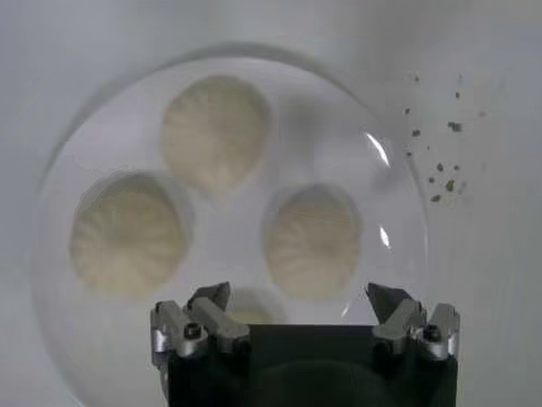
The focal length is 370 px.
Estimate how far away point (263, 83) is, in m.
0.294
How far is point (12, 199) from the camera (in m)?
0.282
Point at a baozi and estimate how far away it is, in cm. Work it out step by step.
Location: (218, 132)
Opposite edges: (183, 178), (247, 82)
Apparent span = sqrt((247 - 183)^2 + (178 - 82)^2) = 115 px
Real span ≈ 9.3 cm
Distance = focal length * real span / apparent span = 370 * 9.3 / 115 = 29.9 cm
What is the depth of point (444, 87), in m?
0.342
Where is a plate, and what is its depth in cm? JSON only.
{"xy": [91, 144], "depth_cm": 27.2}
